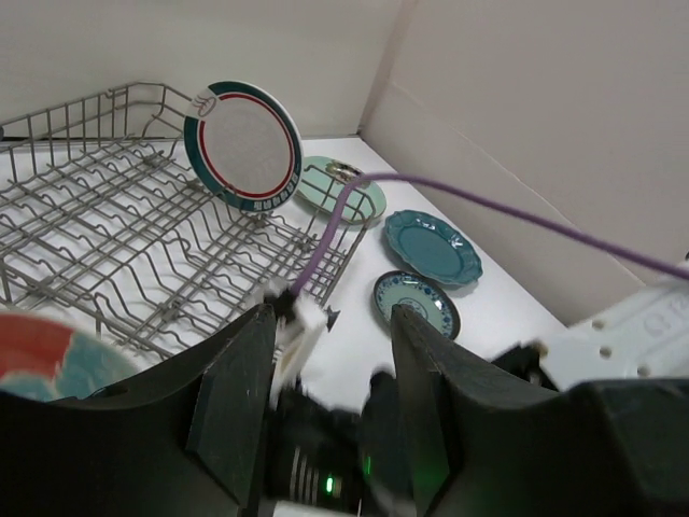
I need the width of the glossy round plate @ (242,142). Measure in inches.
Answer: 7.6
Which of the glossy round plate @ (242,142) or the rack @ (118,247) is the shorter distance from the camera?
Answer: rack
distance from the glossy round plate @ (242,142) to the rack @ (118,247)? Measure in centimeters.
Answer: 23.1
